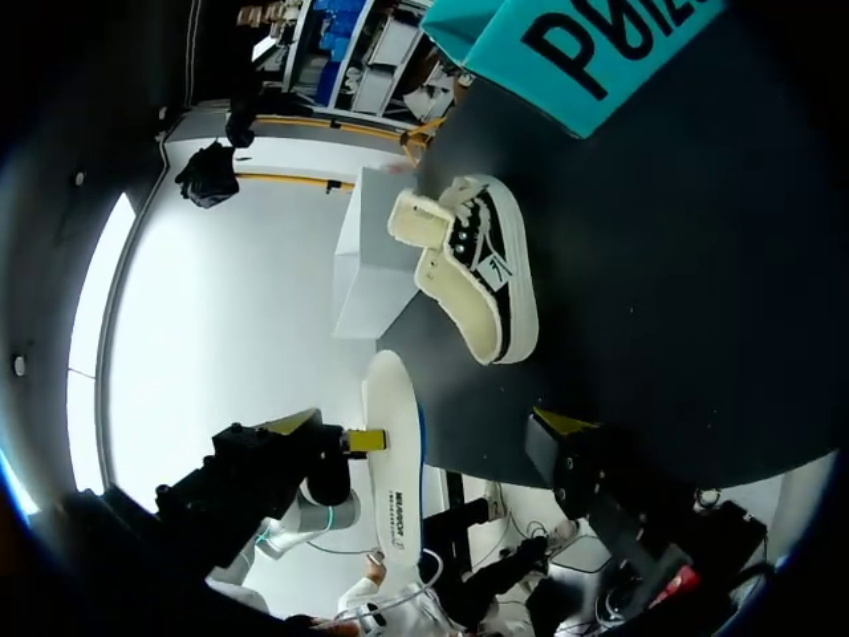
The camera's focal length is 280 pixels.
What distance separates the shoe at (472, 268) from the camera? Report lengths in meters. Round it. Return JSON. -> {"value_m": 0.27}
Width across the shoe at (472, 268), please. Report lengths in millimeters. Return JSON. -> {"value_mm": 132}
